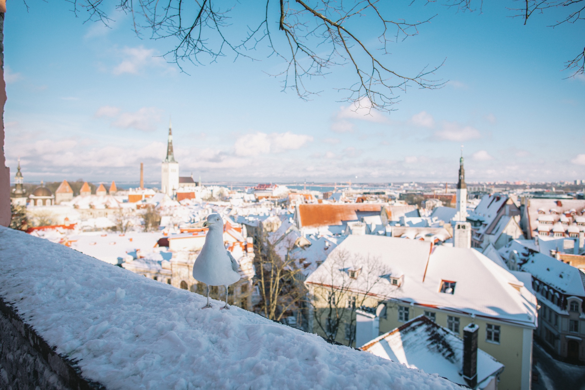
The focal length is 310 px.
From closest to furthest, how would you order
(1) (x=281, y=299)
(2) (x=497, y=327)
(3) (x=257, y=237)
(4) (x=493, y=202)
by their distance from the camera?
(2) (x=497, y=327)
(1) (x=281, y=299)
(3) (x=257, y=237)
(4) (x=493, y=202)

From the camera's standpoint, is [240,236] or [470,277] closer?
[470,277]

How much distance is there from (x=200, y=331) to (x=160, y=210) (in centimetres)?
6048

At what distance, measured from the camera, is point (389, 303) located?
1555 cm

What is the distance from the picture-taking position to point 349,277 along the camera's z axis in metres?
17.0

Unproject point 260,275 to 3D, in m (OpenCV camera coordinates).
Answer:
(-2.50, 6.33, 24.44)

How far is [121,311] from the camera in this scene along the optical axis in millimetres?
1752

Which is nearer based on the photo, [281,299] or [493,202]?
[281,299]

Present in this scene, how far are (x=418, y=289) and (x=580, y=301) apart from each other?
13192 millimetres

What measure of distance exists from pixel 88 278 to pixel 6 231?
224cm

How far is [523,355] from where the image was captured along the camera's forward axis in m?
13.2

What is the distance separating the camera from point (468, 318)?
13.9 meters

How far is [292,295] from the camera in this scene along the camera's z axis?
19.3 m

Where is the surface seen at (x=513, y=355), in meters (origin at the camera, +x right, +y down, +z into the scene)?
(9.47, 6.90, 13.35)

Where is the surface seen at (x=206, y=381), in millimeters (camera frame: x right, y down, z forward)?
(-332, 723, 1206)

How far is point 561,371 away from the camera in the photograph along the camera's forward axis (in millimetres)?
19234

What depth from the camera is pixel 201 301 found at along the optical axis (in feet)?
6.52

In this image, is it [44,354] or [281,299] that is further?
[281,299]

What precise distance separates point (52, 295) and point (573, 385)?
25.6 m

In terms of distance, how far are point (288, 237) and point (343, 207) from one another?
22.0 meters

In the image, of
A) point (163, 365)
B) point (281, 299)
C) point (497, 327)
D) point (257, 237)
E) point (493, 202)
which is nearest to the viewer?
point (163, 365)

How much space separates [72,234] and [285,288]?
1818 centimetres

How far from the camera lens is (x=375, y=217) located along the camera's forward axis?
150 feet
